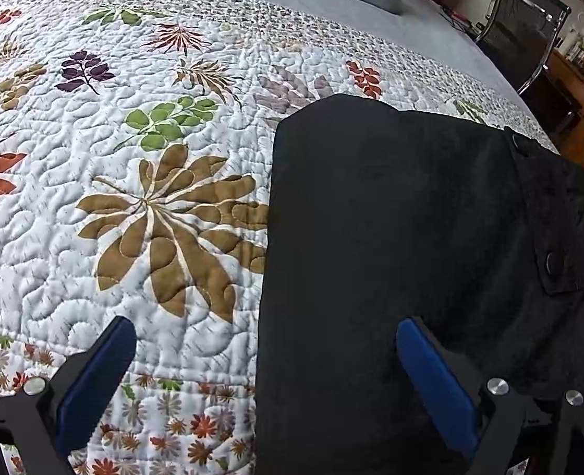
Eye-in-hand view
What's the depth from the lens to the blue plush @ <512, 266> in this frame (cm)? This photo doesn't show any blue plush.
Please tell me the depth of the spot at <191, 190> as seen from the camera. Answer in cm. about 23.0 centimetres
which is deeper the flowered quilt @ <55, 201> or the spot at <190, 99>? the spot at <190, 99>
